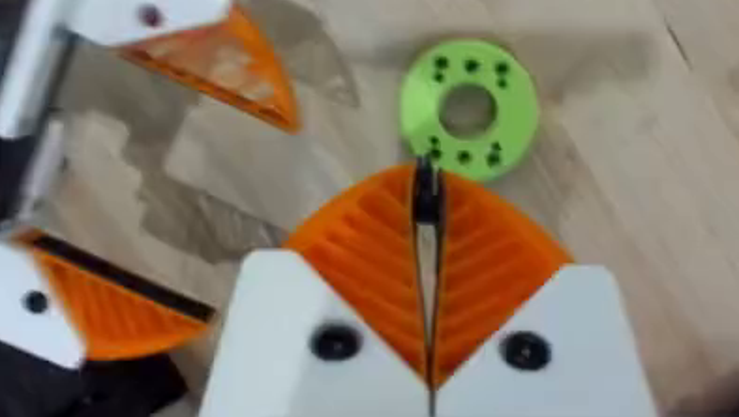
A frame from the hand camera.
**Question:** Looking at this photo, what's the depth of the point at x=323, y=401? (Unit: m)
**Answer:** 0.128 m

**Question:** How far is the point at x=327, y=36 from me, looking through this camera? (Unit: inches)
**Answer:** 17.3 in

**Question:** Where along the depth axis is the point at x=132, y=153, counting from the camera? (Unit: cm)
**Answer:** 47.0 cm

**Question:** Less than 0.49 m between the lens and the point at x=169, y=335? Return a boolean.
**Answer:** True

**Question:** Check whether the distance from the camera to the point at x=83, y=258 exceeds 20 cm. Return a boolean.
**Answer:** True

